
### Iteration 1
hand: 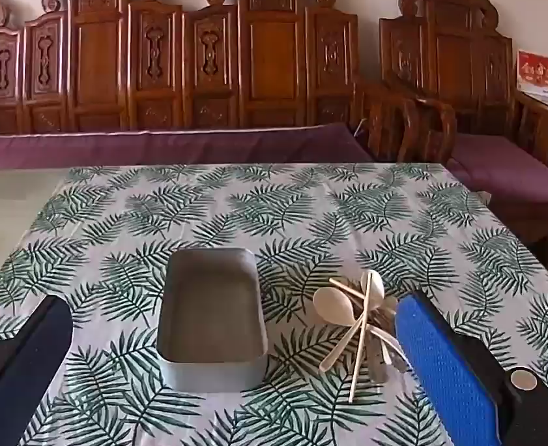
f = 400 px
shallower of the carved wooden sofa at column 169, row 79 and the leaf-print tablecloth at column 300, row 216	The leaf-print tablecloth.
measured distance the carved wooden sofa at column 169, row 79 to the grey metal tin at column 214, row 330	120.5 centimetres.
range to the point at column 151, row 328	49.0 centimetres.
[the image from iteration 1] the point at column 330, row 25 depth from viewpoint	142.3 centimetres.
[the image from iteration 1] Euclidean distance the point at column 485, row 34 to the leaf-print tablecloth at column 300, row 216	141.4 centimetres.

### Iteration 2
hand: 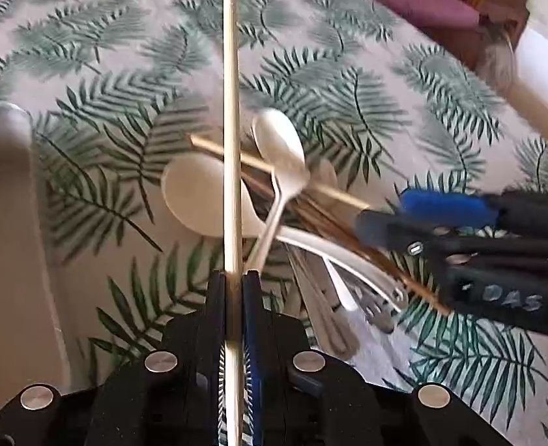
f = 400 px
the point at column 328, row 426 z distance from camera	6.2 centimetres.
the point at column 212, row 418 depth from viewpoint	6.8 centimetres.

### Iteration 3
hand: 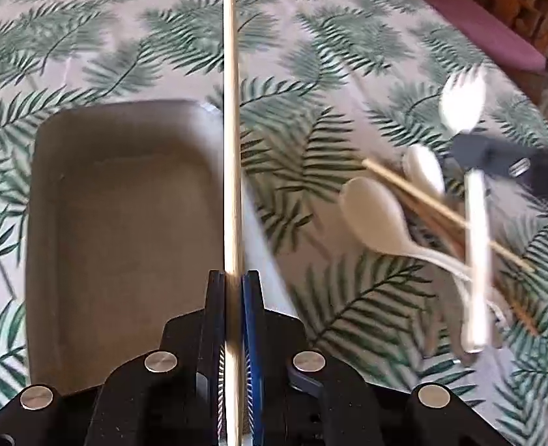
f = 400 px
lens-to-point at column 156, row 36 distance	38.9 centimetres.
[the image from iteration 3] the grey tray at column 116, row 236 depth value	23.8 centimetres.
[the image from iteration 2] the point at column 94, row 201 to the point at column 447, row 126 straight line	33.9 centimetres.

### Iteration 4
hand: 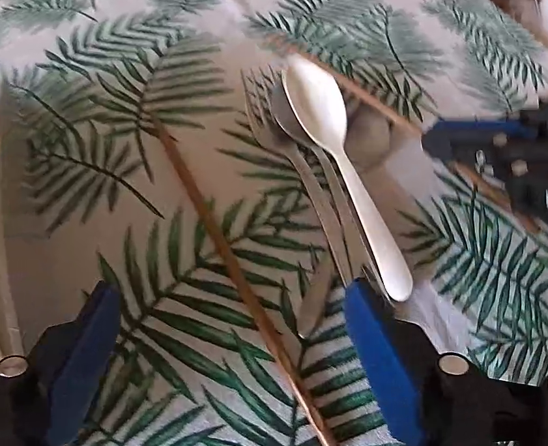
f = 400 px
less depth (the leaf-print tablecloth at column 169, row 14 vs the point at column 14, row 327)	The point at column 14, row 327.
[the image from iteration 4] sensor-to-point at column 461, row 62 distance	30.4 centimetres.

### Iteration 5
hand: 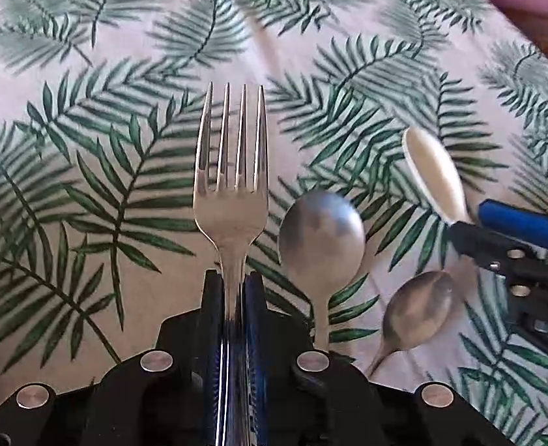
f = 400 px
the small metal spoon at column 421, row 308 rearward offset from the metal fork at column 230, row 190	4.1 centimetres.
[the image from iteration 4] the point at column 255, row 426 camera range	14.4 centimetres.
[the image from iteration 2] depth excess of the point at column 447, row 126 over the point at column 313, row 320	15.6 centimetres.
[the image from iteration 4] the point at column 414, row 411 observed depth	7.3 centimetres.
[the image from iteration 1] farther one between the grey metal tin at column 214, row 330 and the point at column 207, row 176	The point at column 207, row 176.
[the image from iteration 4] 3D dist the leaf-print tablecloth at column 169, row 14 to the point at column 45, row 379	30.2 centimetres.
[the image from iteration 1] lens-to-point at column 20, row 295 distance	50.3 centimetres.
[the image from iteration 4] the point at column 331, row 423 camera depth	14.8 centimetres.
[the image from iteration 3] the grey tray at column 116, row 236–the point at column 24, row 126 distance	14.0 centimetres.
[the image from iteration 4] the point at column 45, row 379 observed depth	7.0 centimetres.
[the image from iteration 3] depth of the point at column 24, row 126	27.5 centimetres.
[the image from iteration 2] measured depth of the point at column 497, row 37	139.4 centimetres.
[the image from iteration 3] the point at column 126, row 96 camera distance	32.1 centimetres.
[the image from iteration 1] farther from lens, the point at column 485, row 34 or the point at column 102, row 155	The point at column 485, row 34.
